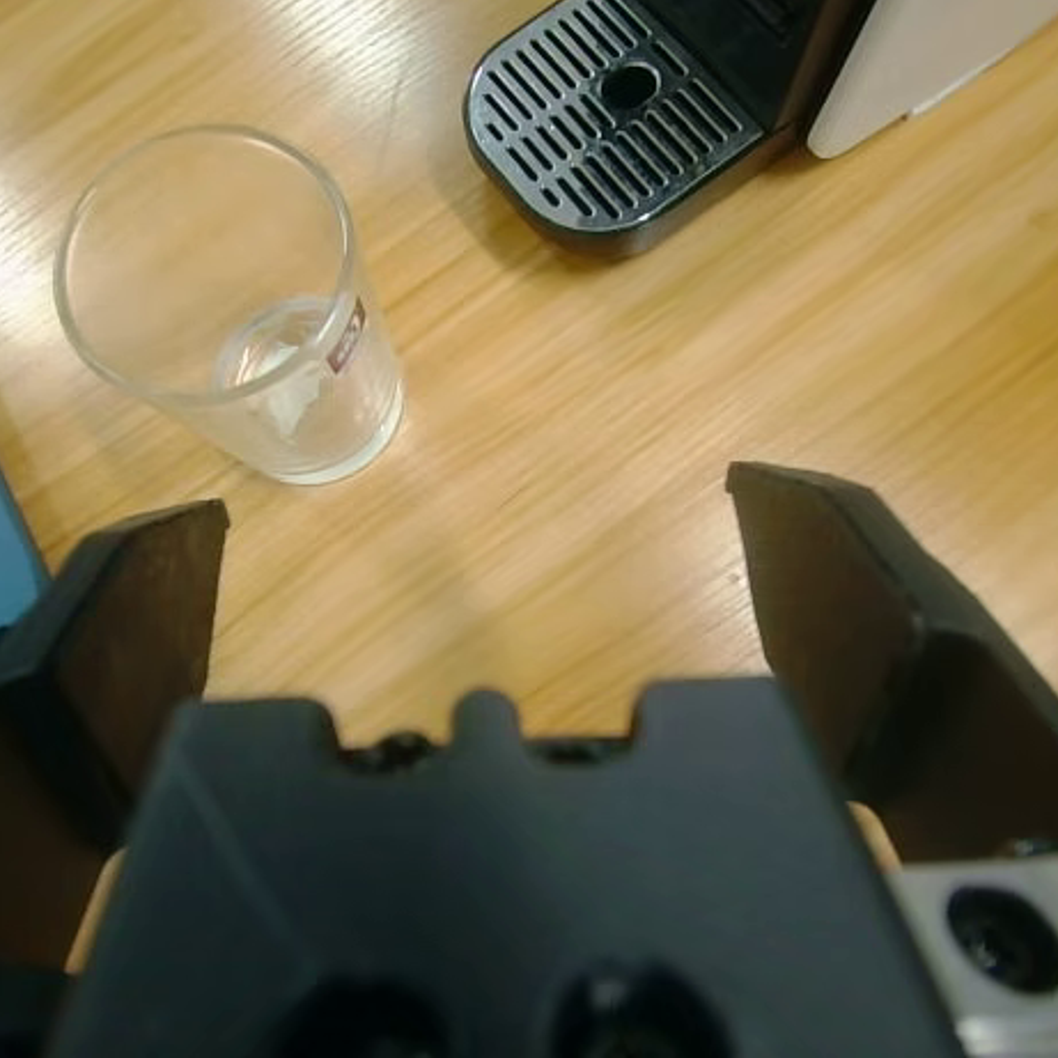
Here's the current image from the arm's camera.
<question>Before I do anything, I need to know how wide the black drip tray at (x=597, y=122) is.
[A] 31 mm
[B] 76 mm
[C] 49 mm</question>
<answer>B</answer>
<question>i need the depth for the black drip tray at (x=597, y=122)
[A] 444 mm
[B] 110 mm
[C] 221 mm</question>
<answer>C</answer>
